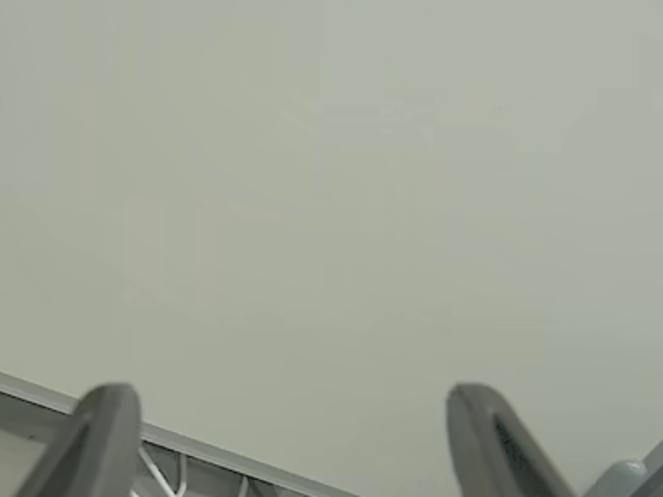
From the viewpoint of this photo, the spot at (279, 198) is 67.0 cm away.
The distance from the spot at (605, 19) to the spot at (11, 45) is 42.2 cm.
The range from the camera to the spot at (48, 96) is 61.8 cm.
